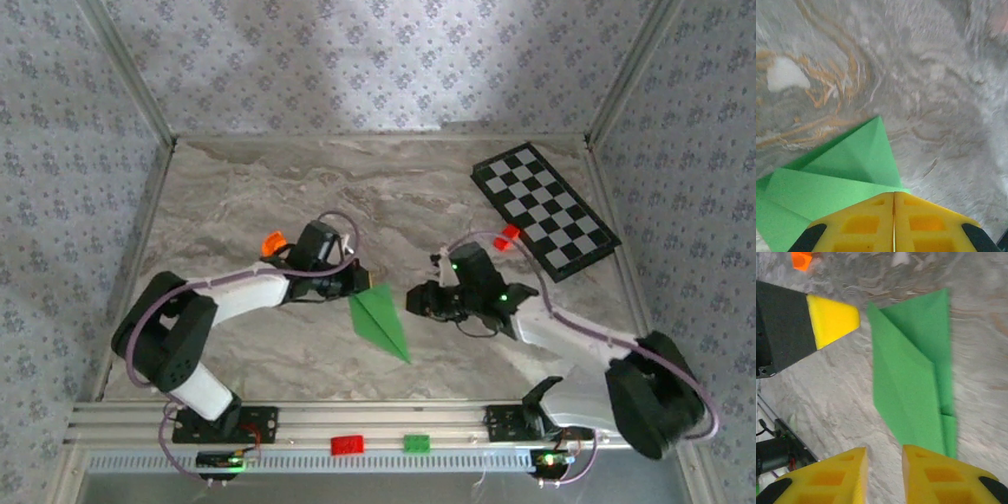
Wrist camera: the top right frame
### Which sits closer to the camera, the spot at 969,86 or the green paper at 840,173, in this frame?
green paper at 840,173

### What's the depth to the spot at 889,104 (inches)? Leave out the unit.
6.2

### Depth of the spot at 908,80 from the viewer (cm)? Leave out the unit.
16.9

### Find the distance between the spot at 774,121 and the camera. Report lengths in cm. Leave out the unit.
11.0

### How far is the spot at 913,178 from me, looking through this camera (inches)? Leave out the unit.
7.3

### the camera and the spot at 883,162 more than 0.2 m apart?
no

